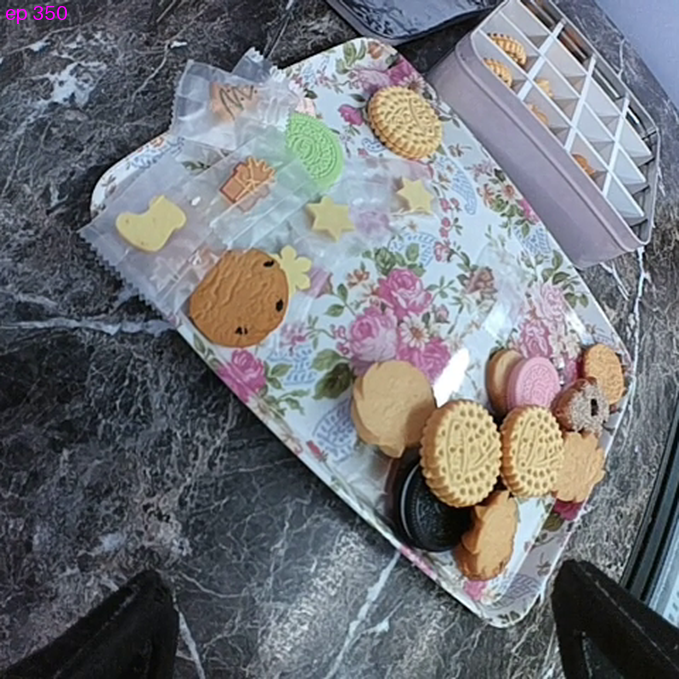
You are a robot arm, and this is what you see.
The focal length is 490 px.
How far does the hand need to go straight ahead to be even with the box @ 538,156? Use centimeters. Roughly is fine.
23 centimetres

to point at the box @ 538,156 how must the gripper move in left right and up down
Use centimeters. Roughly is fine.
11 centimetres to the right, 8 centimetres up

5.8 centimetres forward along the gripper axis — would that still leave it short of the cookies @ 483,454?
yes

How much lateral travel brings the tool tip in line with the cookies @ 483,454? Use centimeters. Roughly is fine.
6 centimetres to the right

